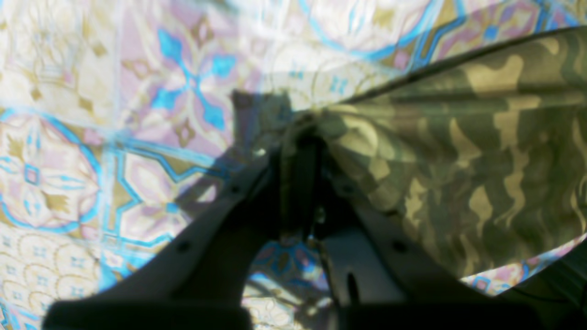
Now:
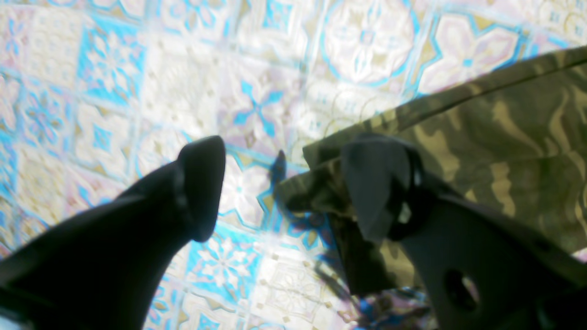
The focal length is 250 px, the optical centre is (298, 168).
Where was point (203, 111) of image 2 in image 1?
[89, 82]
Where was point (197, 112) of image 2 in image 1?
[77, 84]
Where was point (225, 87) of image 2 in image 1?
[130, 41]
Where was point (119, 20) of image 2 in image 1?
out of view
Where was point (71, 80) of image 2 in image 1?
out of view
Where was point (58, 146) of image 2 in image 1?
out of view
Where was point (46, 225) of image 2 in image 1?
out of view
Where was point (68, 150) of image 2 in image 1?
out of view
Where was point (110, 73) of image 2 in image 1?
out of view
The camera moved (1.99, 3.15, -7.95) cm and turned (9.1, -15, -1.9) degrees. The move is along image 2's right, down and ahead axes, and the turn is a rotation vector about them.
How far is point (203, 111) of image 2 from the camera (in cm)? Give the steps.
In image 1: (89, 82)
Lens distortion: small
Without the rotation = (89, 82) rotated by (-9.1, 15, 1.9) degrees = (189, 129)
Shift in y = 129 - 111 = 18 px
Pixels from centre = 129 - 168 = -39 px
Depth = (focal length * move down - pixels from centre * move ahead) / shift = (250 * 3.15 - (-39) * (-7.95)) / 18 = (787.5 - 310.05) / 18 = 477.45 / 18 = 26.5 cm
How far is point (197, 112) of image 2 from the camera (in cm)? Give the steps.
In image 1: (77, 84)
Lens distortion: small
Without the rotation = (77, 84) rotated by (-9.1, 15, 1.9) degrees = (180, 131)
Shift in y = 131 - 112 = 19 px
Pixels from centre = 131 - 168 = -37 px
Depth = (focal length * move down - pixels from centre * move ahead) / shift = (250 * 3.15 - (-37) * (-7.95)) / 19 = (787.5 - 294.15) / 19 = 493.35 / 19 = 26.0 cm
